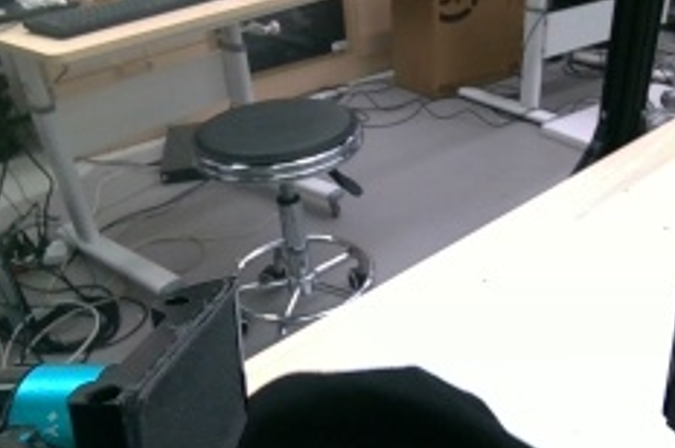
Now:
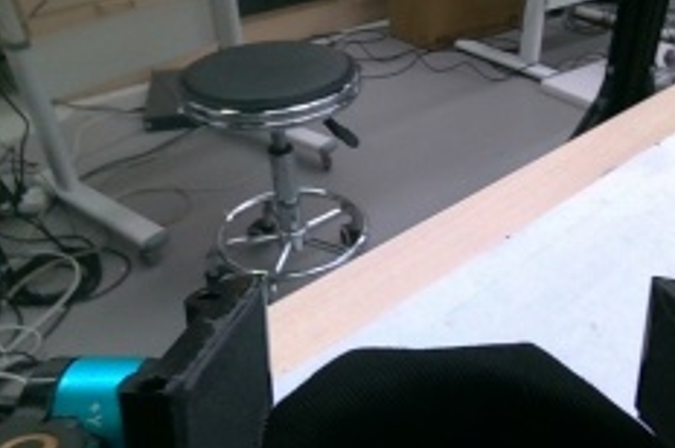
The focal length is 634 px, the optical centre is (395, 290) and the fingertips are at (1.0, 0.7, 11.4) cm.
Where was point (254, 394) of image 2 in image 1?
[224, 403]
